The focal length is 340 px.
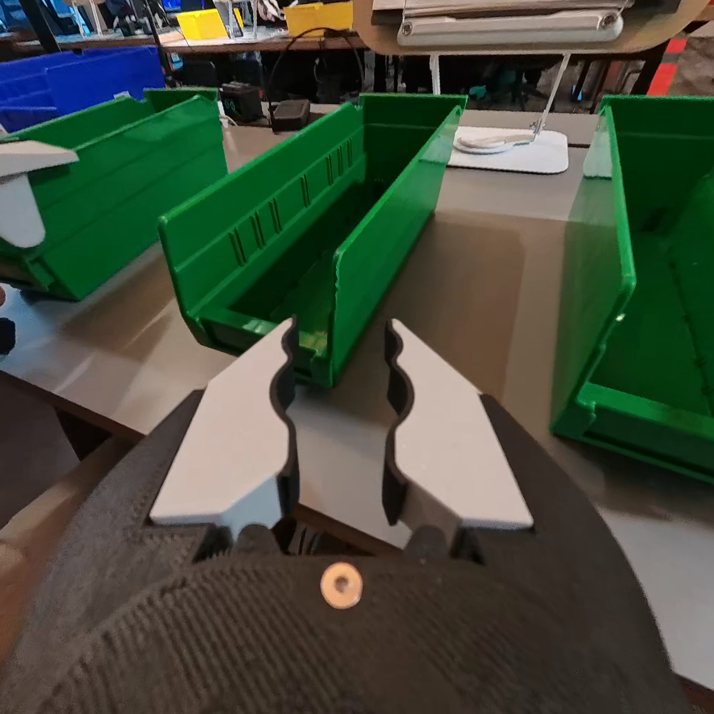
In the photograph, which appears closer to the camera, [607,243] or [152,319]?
[607,243]

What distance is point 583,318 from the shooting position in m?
0.173

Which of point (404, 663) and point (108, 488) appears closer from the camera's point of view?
point (404, 663)

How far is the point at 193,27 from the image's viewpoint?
174.5cm

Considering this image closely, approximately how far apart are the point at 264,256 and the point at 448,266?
164mm

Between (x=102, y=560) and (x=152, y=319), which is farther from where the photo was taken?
(x=152, y=319)

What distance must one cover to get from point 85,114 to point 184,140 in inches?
3.99

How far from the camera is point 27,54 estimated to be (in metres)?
2.253

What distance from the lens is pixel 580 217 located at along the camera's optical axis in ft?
0.871

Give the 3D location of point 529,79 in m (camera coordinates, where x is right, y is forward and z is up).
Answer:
(1.516, 3.020, 2.475)

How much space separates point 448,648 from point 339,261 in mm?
126

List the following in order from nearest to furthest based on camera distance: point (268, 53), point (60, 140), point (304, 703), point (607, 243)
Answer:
point (304, 703), point (607, 243), point (60, 140), point (268, 53)

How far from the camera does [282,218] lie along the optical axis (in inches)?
9.70

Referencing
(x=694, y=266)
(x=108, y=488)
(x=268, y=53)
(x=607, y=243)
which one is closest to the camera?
(x=108, y=488)

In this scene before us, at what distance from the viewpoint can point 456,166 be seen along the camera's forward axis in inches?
18.20

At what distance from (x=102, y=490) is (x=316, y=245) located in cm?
26.7

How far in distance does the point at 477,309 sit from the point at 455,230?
0.408ft

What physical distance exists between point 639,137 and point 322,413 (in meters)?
0.344

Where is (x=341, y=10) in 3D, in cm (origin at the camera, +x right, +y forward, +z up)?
(-7.7, 155.8, 163.6)

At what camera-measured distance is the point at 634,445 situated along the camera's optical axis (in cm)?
15.9

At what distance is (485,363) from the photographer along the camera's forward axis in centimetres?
23.2

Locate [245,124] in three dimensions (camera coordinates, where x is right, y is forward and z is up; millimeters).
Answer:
(-220, 648, 459)

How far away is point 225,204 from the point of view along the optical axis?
0.641 feet
